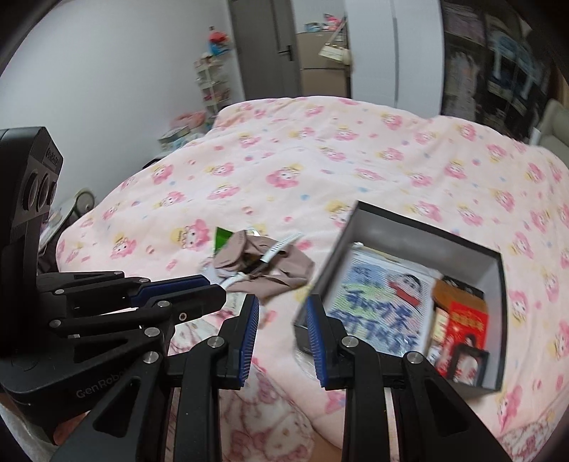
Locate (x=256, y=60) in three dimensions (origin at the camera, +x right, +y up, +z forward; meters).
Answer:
(-0.314, 2.299, 2.050)

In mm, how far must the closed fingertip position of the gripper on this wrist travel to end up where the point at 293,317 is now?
216

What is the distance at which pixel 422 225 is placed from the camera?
12.12 inches

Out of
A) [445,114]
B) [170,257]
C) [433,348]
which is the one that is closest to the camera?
[433,348]

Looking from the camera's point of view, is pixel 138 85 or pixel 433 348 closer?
pixel 433 348

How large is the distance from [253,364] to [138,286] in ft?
0.771

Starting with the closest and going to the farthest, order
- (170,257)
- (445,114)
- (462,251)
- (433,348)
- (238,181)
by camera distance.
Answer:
(433,348)
(462,251)
(170,257)
(238,181)
(445,114)

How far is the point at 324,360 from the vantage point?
0.071 meters

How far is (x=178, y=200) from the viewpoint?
1.897 ft

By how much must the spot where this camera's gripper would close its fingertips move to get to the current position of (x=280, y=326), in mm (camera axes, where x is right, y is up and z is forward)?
(-2, -93, 192)

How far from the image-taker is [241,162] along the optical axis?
2.282ft

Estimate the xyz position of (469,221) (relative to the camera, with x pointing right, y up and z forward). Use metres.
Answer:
(0.493, 0.056, 0.415)

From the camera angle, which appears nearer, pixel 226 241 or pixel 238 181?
pixel 226 241

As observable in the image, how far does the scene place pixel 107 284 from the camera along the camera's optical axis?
103 millimetres

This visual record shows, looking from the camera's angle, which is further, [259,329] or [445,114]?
[445,114]

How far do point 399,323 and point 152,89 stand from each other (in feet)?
8.370

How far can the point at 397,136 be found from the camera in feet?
2.224

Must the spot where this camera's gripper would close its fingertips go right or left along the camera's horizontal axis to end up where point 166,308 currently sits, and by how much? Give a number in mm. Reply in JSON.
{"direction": "left", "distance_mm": 58}

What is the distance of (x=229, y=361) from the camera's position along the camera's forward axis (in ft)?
0.239

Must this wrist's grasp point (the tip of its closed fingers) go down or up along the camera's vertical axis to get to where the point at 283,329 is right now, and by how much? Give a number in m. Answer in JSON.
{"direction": "down", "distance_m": 0.098}

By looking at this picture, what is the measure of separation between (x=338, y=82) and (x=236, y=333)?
215.4 cm

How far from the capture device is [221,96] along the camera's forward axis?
2.091 metres

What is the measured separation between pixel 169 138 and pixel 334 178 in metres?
1.941

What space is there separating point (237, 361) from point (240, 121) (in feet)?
3.824

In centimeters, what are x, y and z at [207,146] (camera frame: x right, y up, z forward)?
(-26.7, 35.0, 70.9)

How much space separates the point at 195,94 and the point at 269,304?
2.604m

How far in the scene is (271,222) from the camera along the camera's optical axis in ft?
1.604
